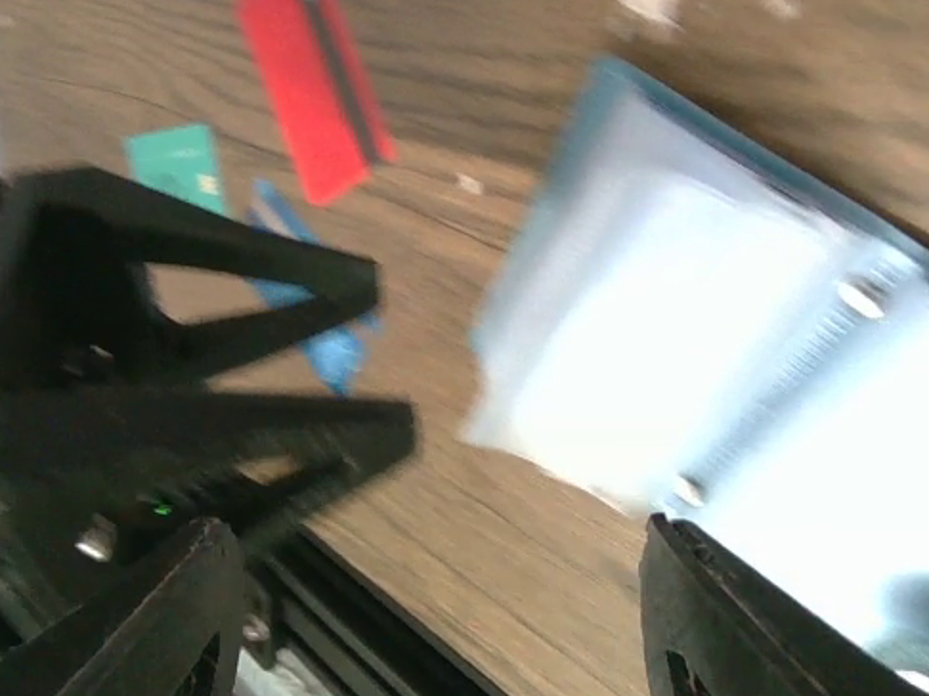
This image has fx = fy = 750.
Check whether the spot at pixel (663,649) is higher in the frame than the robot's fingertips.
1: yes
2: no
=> 2
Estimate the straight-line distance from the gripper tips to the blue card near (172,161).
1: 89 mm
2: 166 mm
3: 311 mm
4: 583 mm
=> 3
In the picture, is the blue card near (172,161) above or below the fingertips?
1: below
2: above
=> 2
